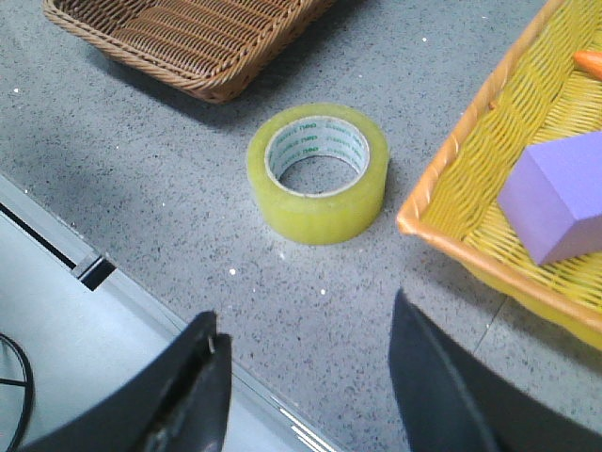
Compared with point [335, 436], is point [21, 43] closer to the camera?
no
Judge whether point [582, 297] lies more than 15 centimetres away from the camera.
yes
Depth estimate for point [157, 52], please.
The camera is 49.7 centimetres from point [157, 52].
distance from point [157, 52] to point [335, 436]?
~41.1 centimetres
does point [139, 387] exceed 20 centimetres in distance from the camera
no
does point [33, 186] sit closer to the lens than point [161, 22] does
yes
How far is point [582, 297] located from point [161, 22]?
Somewhere around 48.7 centimetres.
